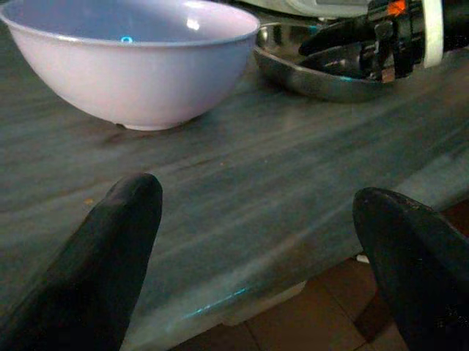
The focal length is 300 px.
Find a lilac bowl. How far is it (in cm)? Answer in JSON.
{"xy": [132, 65], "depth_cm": 14.6}
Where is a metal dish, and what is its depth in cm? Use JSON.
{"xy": [322, 76], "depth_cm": 25.4}
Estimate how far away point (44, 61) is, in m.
0.150
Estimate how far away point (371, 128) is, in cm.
25.0
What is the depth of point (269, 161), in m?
0.201
